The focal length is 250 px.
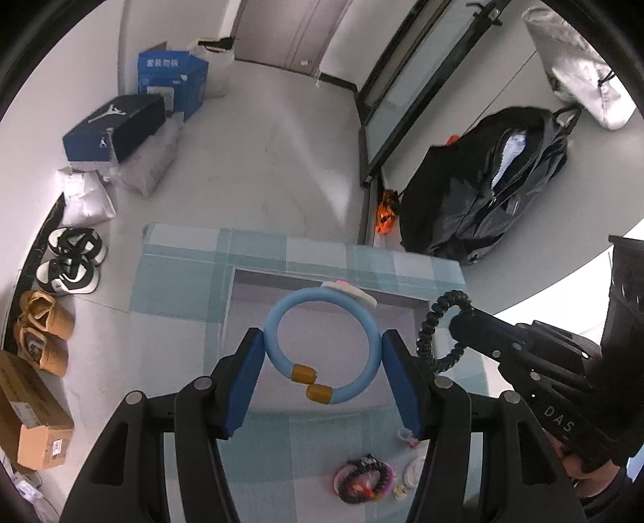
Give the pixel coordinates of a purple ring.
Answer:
(364, 478)

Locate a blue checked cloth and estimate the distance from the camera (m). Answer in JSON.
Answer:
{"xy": [172, 281], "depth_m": 0.200}

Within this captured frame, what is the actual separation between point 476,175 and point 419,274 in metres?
0.207

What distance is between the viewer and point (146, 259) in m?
0.196

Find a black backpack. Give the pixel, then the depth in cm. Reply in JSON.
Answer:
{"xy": [503, 180], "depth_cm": 34.9}

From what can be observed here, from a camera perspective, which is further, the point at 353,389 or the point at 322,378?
the point at 322,378

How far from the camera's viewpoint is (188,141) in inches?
32.79

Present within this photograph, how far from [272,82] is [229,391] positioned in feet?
6.393

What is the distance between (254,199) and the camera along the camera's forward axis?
2.713 feet

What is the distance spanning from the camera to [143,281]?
0.187 metres

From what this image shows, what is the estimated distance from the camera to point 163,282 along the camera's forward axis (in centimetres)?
19.6

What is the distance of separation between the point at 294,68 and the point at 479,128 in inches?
79.70

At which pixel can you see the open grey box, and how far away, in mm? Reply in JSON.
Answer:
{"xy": [241, 289], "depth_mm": 192}

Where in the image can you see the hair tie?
(427, 334)

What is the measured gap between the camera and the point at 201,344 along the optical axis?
188 mm

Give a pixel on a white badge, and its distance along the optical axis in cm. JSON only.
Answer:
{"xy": [415, 469], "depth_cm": 19.8}

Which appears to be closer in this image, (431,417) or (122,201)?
(431,417)

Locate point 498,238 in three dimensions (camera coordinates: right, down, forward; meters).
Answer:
(0.365, -0.073, 0.414)

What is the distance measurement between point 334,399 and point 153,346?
0.161 metres

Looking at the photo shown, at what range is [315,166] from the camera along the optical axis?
1.034 m

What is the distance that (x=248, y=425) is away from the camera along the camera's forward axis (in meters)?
0.173

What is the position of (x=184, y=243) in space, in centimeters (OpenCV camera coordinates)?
(-13.8, -3.1, 22.0)

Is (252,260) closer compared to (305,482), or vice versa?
(305,482)
